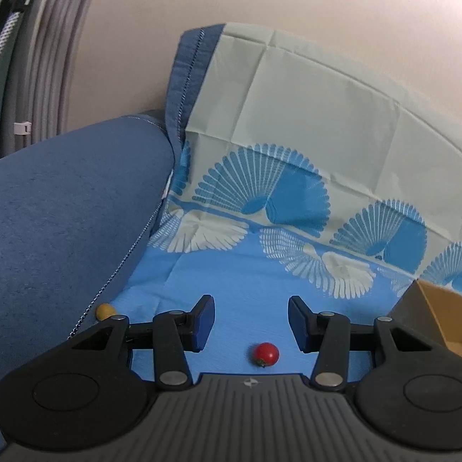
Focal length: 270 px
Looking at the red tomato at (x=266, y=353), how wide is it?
Roughly 0.032 m
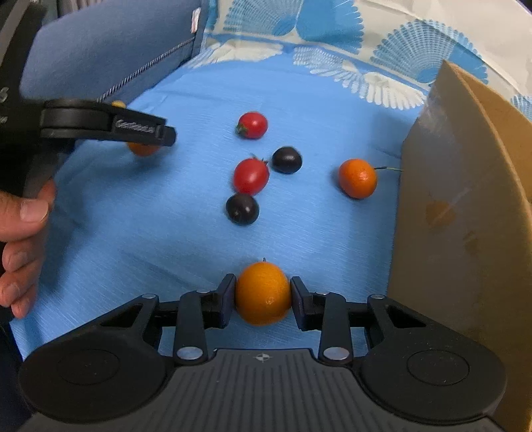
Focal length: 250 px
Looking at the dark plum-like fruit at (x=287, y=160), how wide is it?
Roughly 0.030 m
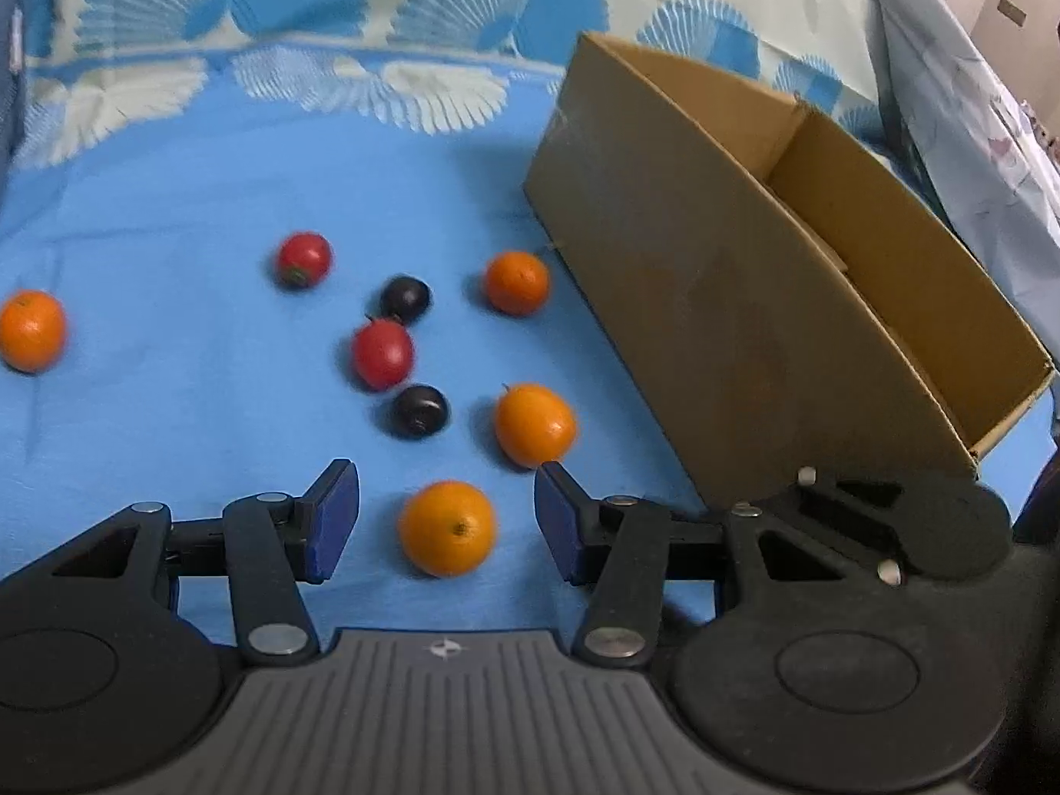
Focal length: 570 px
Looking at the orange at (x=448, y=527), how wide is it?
Roughly 0.039 m
